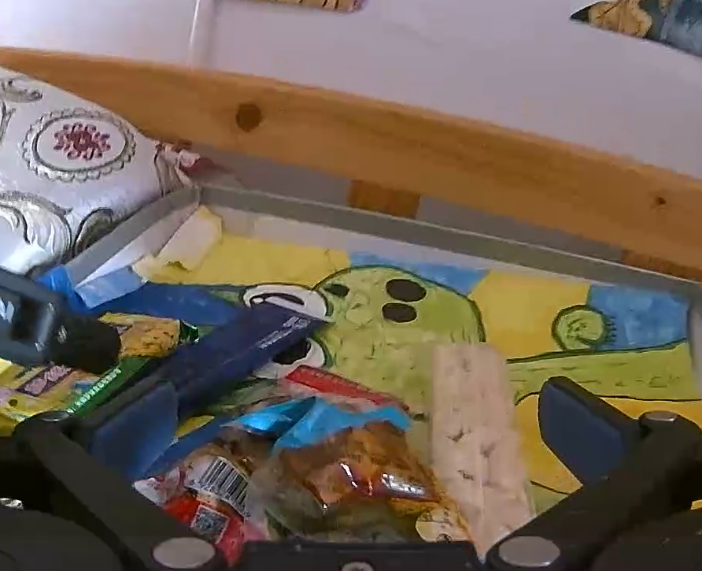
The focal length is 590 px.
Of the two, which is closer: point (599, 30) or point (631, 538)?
point (631, 538)

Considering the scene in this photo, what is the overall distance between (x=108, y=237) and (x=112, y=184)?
0.044 metres

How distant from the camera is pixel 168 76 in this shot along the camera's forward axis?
41.4cm

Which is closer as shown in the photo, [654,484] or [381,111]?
[654,484]

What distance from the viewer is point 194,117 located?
1.361 feet

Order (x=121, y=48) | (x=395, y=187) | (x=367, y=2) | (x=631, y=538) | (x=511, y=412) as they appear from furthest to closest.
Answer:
(x=121, y=48) → (x=367, y=2) → (x=395, y=187) → (x=511, y=412) → (x=631, y=538)

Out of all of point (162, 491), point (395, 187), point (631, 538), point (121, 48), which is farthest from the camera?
point (121, 48)

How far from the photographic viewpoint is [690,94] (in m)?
0.363

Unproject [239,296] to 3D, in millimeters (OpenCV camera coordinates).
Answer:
(-65, 7, 342)

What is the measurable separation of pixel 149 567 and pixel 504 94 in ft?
1.361

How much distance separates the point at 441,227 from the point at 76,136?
248mm

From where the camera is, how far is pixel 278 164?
1.335 ft

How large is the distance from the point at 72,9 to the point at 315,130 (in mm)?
329

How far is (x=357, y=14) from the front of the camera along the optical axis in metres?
0.424

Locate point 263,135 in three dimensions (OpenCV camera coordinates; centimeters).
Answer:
(-6.2, -10.5, 40.4)

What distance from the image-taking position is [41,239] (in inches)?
12.04

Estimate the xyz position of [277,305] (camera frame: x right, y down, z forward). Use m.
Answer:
(-0.042, 0.011, 0.336)

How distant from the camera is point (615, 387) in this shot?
290mm

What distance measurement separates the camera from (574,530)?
0.200 feet

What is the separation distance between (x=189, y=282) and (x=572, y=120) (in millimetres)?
290

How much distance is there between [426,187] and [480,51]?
121 mm

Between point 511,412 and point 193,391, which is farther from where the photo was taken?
point 193,391

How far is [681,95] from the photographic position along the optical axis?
0.366 m
